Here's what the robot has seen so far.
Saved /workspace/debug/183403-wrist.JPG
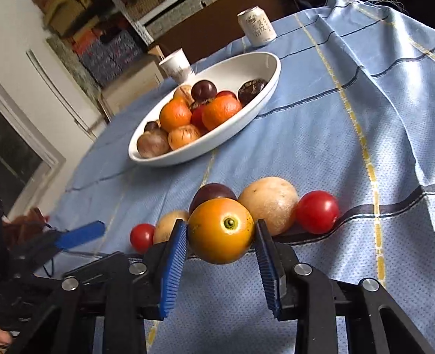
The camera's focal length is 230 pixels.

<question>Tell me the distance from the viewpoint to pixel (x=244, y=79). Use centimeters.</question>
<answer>It's about 35.5 cm away.</answer>
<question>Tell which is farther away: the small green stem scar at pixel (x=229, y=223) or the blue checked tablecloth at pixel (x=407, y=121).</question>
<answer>That would be the blue checked tablecloth.</answer>
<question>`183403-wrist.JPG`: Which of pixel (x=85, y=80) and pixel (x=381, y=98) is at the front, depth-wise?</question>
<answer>Pixel (x=381, y=98) is closer to the camera.</answer>
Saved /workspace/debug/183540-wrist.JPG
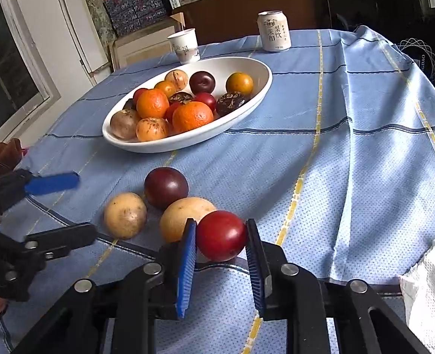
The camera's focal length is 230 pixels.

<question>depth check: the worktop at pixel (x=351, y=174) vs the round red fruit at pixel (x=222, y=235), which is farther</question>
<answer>the worktop</answer>
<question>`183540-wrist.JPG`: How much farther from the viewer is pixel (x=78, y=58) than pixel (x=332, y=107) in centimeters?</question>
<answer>It's 102.0 cm deeper.</answer>
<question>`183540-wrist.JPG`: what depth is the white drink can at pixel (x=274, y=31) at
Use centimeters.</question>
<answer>Close to 40.4 cm.</answer>
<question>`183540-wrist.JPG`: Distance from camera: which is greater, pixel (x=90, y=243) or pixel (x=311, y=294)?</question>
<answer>Pixel (x=90, y=243) is the farther one.</answer>
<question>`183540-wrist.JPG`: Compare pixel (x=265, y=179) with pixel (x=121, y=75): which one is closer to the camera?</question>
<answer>Pixel (x=265, y=179) is nearer.</answer>
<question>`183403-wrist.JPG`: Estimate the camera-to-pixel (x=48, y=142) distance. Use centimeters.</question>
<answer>It's about 122.9 cm away.</answer>
